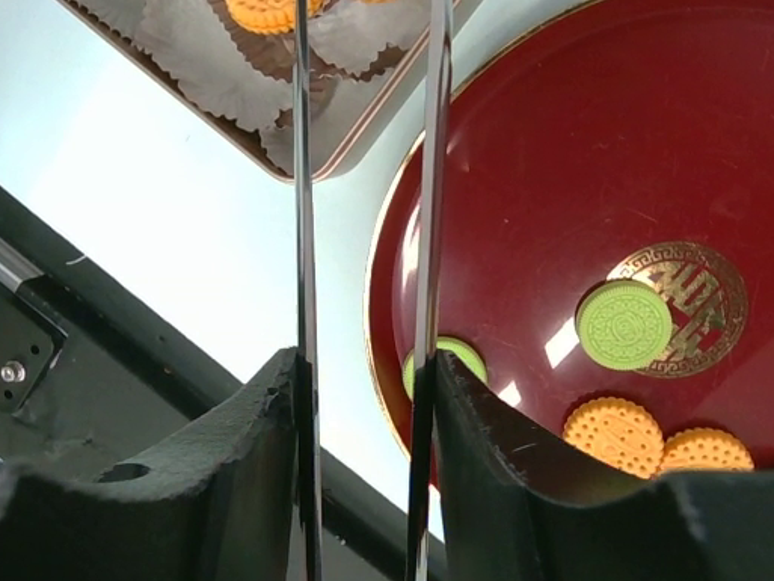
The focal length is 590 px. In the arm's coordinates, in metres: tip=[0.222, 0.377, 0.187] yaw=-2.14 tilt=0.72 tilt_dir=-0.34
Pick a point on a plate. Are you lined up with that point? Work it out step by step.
Plate: pixel (655, 139)
Where the gripper would land if lowered vertically: (432, 263)
Error right in the image ≈ 0.104 m
Error up in the image ≈ 0.062 m
Image right, in the arm's axes = (cos(yaw), sin(yaw)) = (cos(-2.14), sin(-2.14)) = (-0.539, -0.842)
Image up, in the arm's axes = (-sin(yaw), cos(yaw)) = (0.842, -0.539)
Move = error right · image right + error up · image up = 0.104 · (-0.539, -0.842) + 0.062 · (0.842, -0.539) = (-0.004, -0.121) m
Target = tip + move = (0.222, 0.377) + (-0.004, -0.121) = (0.218, 0.256) m
Distance to move = √((-0.004)² + (-0.121)²) = 0.121 m
Lined up (within 0.02 m)? 0.121 ≥ 0.02, so no
